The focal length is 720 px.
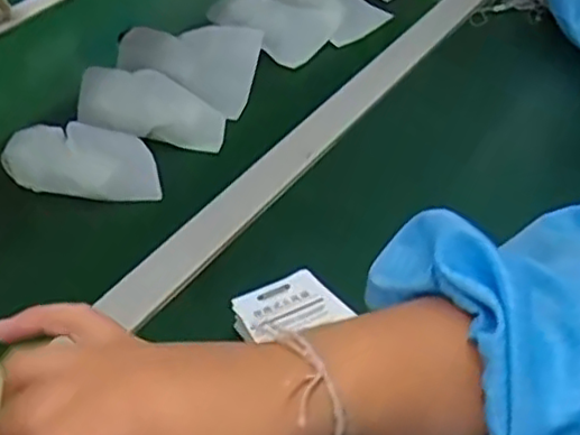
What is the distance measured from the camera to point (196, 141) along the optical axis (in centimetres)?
65.0

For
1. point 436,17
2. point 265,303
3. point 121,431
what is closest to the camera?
point 121,431

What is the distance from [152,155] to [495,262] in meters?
0.386

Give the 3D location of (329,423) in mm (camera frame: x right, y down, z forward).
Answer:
(15, 78, 274)

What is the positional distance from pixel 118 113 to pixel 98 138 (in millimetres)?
40

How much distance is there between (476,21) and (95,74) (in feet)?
1.370

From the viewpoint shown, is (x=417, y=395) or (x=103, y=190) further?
(x=103, y=190)

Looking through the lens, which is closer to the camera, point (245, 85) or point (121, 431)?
point (121, 431)

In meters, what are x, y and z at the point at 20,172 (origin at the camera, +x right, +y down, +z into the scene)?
(-0.226, -0.038, 0.602)

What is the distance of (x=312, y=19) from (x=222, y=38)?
12.7 cm

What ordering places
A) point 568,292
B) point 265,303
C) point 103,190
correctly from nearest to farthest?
point 568,292
point 265,303
point 103,190

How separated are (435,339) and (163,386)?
117mm

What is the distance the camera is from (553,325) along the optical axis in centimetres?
30.6

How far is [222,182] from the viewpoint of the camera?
2.057ft

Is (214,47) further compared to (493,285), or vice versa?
(214,47)

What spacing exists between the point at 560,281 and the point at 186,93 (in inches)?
17.12

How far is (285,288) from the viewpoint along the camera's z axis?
18.70 inches

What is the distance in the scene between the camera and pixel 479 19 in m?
0.802

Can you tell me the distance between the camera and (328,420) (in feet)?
0.900

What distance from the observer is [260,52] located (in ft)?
2.360

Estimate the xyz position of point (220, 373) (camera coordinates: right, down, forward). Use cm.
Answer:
(-2.6, 5.9, 26.9)

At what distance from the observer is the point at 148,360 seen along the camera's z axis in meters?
0.272

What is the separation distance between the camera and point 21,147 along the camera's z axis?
1.980 feet
